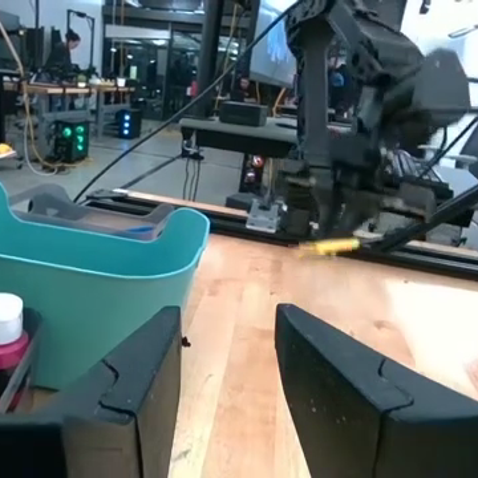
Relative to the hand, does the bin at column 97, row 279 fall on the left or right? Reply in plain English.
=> From the hand's current position, the bin at column 97, row 279 is to the left.
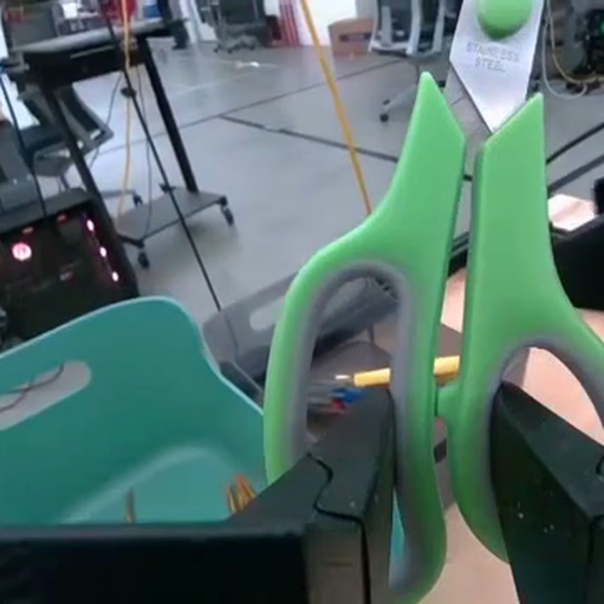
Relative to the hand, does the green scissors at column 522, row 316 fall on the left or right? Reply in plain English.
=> From the hand's current position, the green scissors at column 522, row 316 is to the right.
